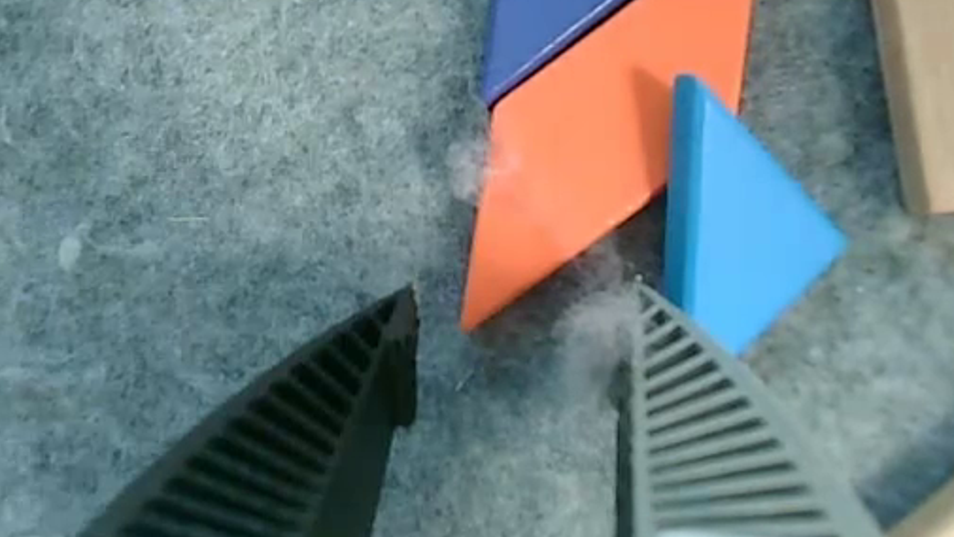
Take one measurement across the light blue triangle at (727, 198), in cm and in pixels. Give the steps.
Real span: about 2.0 cm
Endpoints: (663, 260), (771, 157)
Apparent span = sqrt((771 - 663)^2 + (260 - 157)^2) = 149 px
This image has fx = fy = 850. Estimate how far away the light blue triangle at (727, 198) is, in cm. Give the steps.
Depth = focal length * real span / apparent span = 850 * 2.0 / 149 = 11.4 cm
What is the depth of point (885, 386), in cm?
12.3
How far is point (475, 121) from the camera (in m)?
0.138
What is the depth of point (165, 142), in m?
0.147
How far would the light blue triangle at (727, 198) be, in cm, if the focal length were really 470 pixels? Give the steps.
Depth = focal length * real span / apparent span = 470 * 2.0 / 149 = 6.3 cm
